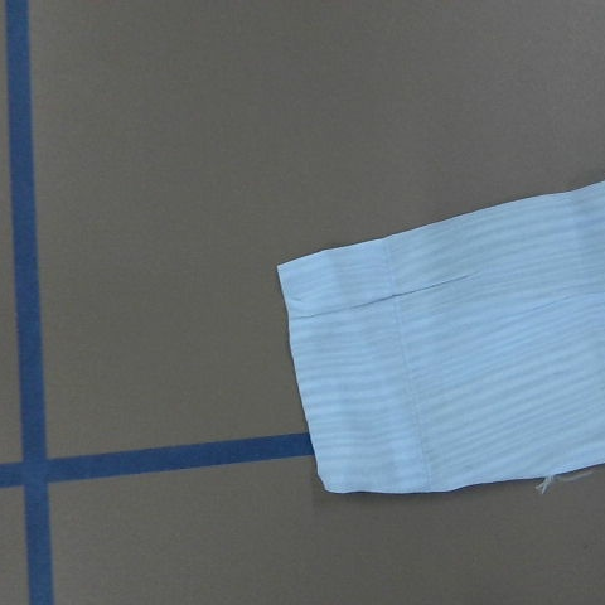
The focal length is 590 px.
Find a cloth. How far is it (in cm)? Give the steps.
Location: (558, 333)
Edge pixels: (518, 201), (572, 469)
Apparent span = √((572 − 518)² + (469 − 201)²) = 273 px
True span ≈ 12.3 cm
Depth = focal length × true span / apparent span = 590 × 12.3 / 273 = 26.6 cm
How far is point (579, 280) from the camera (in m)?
0.268
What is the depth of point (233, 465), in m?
0.252
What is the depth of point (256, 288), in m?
0.259
